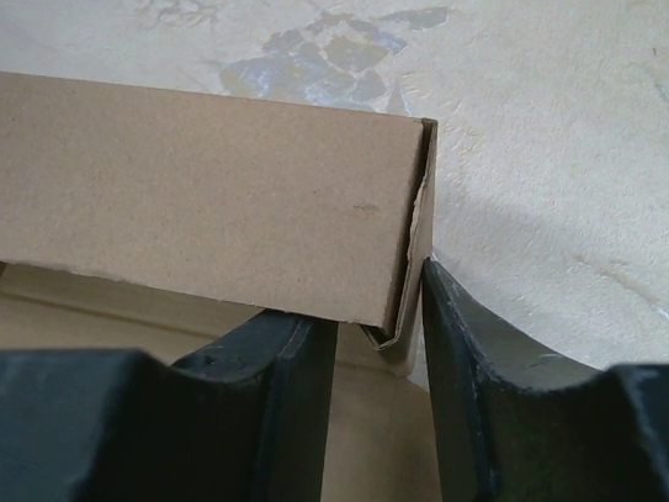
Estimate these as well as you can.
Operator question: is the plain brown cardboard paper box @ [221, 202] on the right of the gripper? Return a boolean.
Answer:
False
